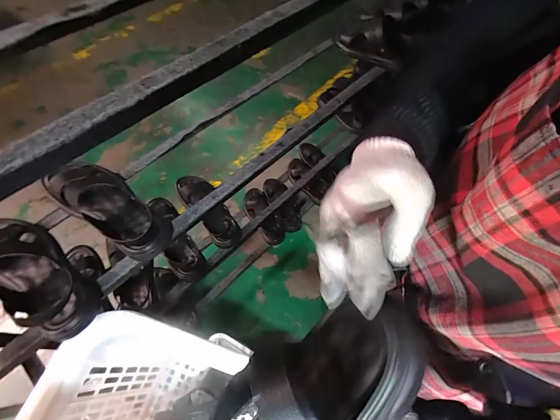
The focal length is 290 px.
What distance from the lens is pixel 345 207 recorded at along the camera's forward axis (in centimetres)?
20.9

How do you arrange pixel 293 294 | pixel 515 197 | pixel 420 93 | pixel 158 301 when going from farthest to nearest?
pixel 293 294
pixel 420 93
pixel 158 301
pixel 515 197

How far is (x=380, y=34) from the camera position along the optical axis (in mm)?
813

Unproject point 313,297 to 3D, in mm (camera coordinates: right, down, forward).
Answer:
(145, 384, 1251)

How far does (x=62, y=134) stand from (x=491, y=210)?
38.2 cm

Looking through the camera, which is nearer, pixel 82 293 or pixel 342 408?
pixel 342 408

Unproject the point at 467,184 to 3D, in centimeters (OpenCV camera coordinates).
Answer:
(15.5, -2.1, 23.8)

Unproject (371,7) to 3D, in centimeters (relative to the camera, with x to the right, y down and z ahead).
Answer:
(31.2, -68.8, 97.4)

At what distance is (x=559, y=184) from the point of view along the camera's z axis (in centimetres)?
14.7

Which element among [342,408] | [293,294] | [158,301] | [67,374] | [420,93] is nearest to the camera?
[342,408]

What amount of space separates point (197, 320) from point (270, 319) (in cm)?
30.0

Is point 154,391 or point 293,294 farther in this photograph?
point 293,294

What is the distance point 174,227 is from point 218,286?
0.625 meters

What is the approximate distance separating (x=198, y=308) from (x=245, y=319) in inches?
8.01

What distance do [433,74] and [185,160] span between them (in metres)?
1.302

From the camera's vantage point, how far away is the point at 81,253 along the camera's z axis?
842mm

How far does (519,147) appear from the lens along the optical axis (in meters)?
0.163

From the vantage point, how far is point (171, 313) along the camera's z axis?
105.9 cm

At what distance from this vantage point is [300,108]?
76.69 inches

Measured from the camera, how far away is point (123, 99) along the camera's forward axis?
319 mm

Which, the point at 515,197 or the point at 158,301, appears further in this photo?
the point at 158,301

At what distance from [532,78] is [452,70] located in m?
1.032

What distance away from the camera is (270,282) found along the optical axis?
1.293 metres
